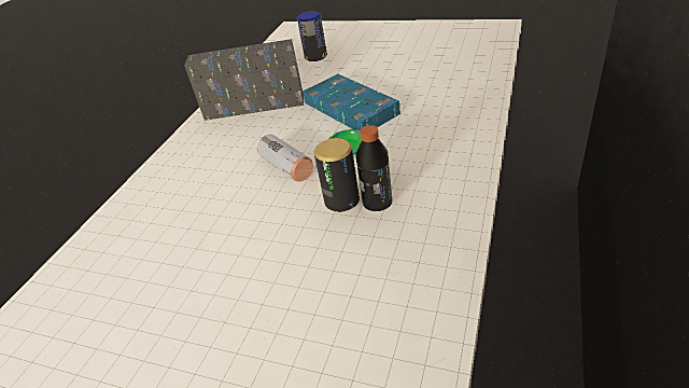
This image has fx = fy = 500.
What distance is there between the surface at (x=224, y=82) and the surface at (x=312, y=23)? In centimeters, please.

about 32.3 cm

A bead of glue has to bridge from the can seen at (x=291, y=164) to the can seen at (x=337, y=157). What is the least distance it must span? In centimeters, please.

about 7.1 cm

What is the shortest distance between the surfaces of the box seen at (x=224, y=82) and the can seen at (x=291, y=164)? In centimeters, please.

about 18.1 cm

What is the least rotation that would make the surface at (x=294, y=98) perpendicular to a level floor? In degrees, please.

about 0°

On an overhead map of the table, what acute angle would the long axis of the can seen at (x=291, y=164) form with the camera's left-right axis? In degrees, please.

about 50°

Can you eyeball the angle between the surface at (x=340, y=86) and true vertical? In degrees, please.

about 90°

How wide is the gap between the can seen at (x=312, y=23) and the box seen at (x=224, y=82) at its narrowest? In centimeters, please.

about 18.6 cm

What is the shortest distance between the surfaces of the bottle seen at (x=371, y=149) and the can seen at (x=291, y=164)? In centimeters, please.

about 12.8 cm

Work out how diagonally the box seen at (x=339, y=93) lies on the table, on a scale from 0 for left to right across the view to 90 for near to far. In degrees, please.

about 51°

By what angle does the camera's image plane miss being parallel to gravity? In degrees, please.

about 39°

